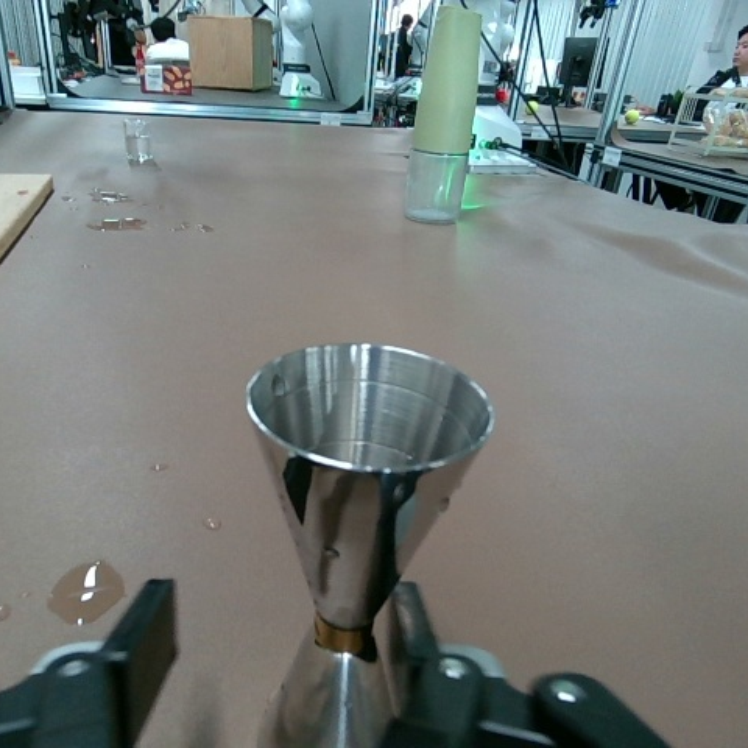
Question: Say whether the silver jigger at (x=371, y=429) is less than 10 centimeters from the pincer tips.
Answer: yes

